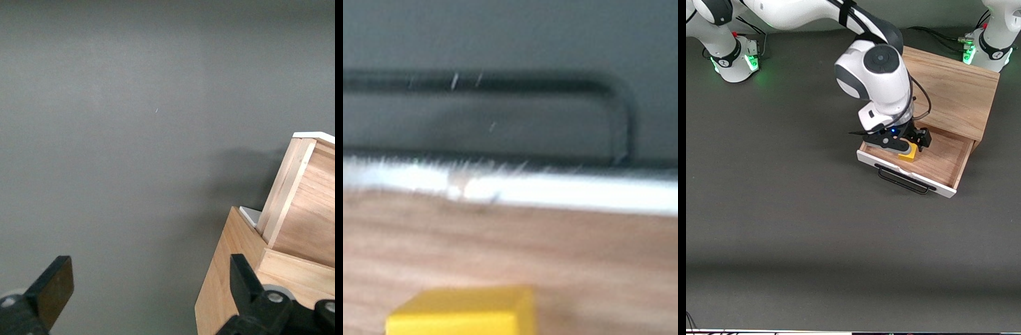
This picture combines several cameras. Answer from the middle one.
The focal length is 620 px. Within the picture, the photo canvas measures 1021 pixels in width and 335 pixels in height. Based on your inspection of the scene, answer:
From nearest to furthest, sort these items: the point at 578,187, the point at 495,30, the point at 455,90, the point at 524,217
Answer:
the point at 578,187, the point at 455,90, the point at 524,217, the point at 495,30

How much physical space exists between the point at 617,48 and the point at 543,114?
0.056 metres

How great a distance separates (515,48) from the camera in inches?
14.58

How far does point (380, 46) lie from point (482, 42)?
6.4 cm

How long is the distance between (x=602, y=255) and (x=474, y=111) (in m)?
0.142

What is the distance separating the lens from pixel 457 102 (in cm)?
37.7

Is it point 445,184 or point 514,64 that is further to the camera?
point 514,64

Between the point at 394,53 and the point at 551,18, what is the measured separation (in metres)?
0.096

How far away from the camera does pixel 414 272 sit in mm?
280

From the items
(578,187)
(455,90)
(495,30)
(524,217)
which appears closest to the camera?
(578,187)

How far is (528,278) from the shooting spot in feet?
0.902

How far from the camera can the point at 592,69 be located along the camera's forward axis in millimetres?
366

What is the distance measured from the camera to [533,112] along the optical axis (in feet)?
1.222

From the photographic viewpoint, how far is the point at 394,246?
11.02 inches

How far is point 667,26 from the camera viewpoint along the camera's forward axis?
1.178 ft

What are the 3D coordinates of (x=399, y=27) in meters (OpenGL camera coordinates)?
(-0.068, 0.086, -0.377)

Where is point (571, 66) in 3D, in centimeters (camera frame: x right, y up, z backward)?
(3.4, 5.9, -36.8)

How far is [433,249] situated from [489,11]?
160mm

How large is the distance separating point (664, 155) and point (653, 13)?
8.0 centimetres

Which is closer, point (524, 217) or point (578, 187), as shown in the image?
point (578, 187)

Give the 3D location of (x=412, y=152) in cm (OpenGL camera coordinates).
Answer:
(-6.1, 0.9, -38.0)

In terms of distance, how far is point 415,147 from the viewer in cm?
38.3
